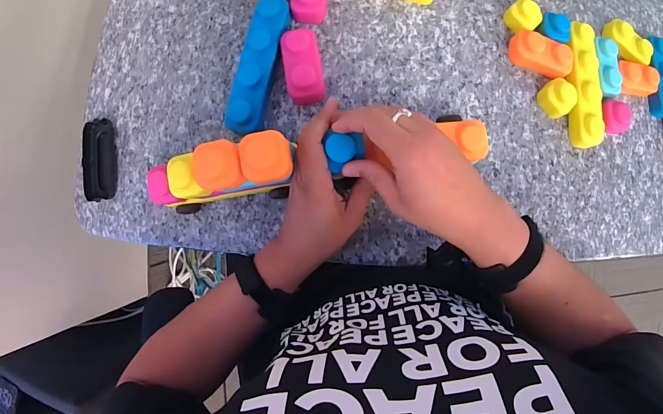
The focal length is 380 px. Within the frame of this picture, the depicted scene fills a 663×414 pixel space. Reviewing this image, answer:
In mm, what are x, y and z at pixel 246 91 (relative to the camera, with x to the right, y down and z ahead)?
(-100, -132, 414)

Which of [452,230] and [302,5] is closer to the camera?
[452,230]

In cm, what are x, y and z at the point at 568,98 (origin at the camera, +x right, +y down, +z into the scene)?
(29.8, -13.1, 39.3)

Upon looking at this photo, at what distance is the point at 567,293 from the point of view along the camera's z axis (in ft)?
1.012

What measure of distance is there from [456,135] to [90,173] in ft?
1.559

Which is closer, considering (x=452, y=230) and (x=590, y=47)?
(x=452, y=230)

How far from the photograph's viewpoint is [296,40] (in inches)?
16.24

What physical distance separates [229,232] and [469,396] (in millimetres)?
337

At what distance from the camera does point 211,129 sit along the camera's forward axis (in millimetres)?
460

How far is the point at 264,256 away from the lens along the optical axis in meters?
0.391

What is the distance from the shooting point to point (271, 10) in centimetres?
40.7

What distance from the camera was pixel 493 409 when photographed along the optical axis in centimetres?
20.8

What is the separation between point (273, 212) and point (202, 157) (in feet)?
0.478

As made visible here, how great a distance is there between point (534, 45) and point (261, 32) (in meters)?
0.342

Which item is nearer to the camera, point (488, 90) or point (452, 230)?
point (452, 230)

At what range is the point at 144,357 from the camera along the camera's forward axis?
0.353 m

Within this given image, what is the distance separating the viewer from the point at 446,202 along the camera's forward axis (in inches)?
11.59

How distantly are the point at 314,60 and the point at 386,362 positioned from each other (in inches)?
12.92

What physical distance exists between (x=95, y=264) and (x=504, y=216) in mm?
875

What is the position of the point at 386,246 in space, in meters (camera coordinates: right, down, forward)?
(0.065, 0.047, 0.448)

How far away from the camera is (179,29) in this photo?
46.2cm
